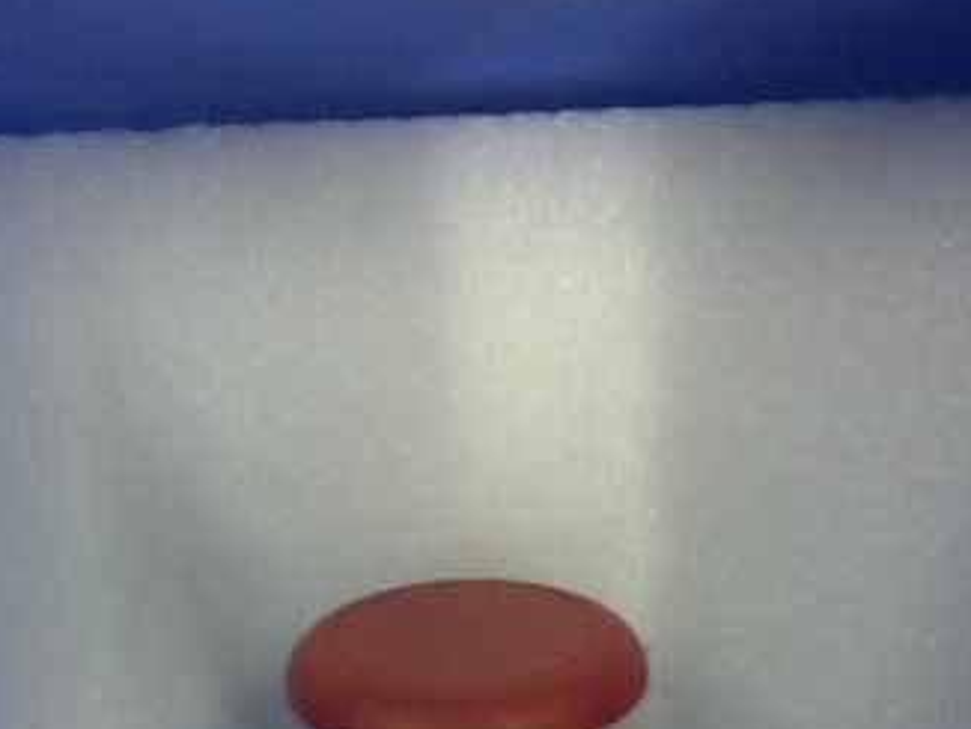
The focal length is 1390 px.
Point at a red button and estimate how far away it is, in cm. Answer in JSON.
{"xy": [469, 679], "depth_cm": 14.6}
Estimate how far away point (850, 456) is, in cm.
16.9
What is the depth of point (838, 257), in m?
0.16
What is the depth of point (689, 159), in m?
0.16
